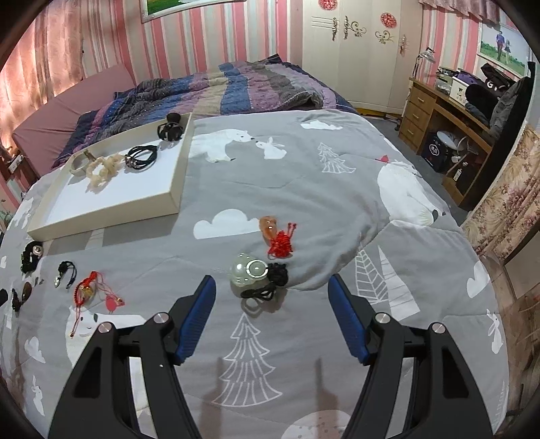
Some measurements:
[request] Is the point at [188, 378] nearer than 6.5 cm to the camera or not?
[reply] no
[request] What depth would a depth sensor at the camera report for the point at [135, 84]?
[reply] 198 cm
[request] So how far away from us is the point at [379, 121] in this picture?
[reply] 217 cm
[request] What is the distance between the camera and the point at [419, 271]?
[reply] 17 cm
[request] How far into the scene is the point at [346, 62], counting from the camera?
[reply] 172 cm
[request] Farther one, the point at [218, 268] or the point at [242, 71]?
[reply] the point at [242, 71]
